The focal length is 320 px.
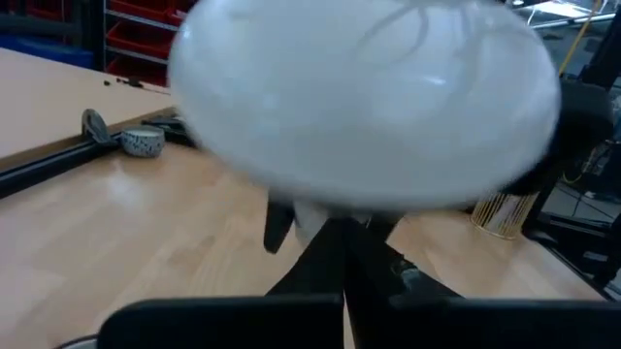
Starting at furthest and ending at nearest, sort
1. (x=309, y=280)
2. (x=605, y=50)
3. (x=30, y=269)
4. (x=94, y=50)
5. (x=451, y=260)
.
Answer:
(x=94, y=50) → (x=605, y=50) → (x=451, y=260) → (x=30, y=269) → (x=309, y=280)

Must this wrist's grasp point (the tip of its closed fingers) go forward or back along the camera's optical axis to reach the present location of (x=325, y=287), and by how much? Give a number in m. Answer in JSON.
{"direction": "back", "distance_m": 0.048}

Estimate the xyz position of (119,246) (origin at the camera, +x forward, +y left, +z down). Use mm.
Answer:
(286, 177, 64)

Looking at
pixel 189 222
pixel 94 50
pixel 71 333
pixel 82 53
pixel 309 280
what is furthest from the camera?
pixel 94 50

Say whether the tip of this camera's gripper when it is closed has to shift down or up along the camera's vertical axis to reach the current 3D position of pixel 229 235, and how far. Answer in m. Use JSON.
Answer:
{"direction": "down", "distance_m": 0.045}

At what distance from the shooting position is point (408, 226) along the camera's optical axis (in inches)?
18.86

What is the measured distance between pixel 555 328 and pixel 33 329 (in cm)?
27.5

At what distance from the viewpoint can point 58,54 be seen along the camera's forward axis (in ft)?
7.538

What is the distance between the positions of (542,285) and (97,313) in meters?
0.495

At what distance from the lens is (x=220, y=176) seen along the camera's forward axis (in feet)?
1.571

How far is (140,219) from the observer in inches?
13.00

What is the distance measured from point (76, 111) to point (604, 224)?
1044mm

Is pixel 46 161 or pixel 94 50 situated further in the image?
pixel 94 50

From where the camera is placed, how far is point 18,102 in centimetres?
54.5

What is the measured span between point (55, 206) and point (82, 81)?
629 mm

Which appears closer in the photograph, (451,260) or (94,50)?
(451,260)

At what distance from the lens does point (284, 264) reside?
322mm

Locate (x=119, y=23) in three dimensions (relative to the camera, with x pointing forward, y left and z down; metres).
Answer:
(2.773, 1.720, -1.368)

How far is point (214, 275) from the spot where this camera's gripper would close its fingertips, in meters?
0.212

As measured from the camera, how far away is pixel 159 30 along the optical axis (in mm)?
2769

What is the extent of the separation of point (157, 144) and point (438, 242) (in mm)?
442

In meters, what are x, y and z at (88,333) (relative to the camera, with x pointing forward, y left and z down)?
(0.205, 0.148, 0.104)

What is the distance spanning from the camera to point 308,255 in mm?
76

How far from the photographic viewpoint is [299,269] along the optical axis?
6.9cm

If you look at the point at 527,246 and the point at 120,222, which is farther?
the point at 527,246

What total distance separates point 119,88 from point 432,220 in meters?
0.820

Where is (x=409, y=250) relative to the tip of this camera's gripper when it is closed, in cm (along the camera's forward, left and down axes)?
(30.1, -11.7, 7.7)
